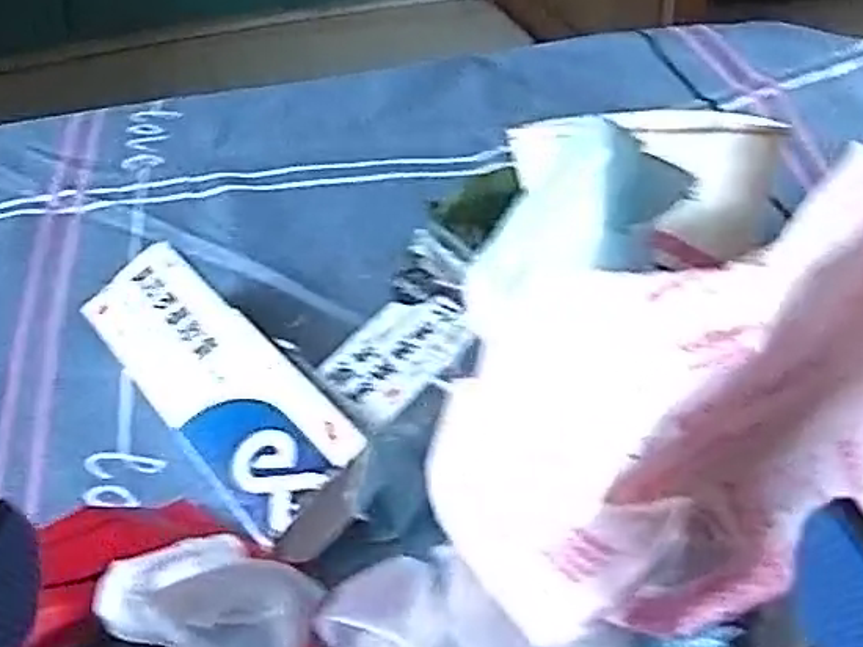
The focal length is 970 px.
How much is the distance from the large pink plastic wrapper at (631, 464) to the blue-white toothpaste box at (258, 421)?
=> Roughly 137 millimetres in a straight line.
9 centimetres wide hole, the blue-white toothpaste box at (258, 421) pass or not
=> yes
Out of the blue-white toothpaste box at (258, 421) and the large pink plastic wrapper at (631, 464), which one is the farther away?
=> The blue-white toothpaste box is the farther one.
